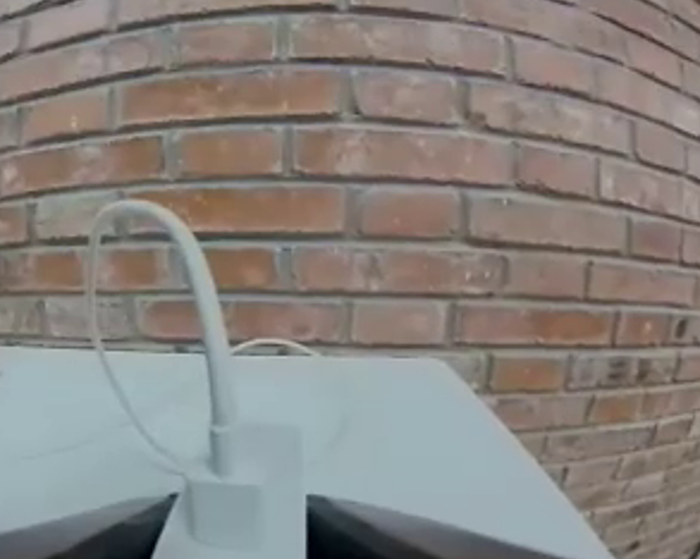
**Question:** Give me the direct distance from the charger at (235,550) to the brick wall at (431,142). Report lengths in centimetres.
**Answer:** About 39.5 cm apart.

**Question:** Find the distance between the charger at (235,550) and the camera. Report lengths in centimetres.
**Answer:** 6.9 cm, roughly.

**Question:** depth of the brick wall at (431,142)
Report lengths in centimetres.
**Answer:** Depth: 38.6 cm.

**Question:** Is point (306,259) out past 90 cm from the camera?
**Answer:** no

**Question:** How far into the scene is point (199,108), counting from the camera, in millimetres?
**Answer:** Somewhere near 337 mm.

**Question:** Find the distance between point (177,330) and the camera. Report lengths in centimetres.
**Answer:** Maybe 37.0 cm.

